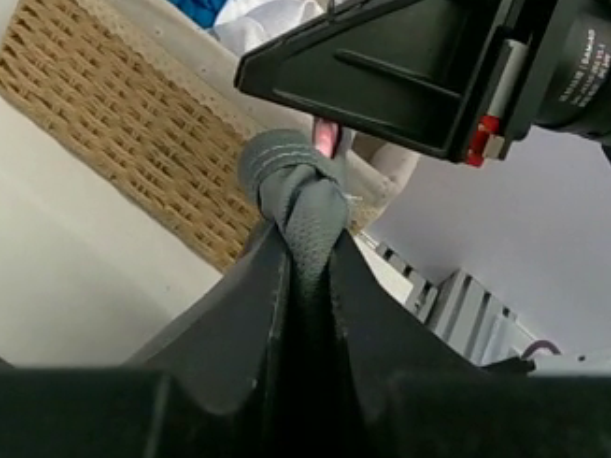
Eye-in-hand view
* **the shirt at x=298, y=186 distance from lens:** 5.5 in
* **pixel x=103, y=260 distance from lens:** 23.9 in
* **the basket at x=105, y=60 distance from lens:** 23.6 in
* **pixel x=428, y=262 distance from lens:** 35.5 in
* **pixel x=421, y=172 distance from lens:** 33.3 in
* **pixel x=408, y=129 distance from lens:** 10.7 in
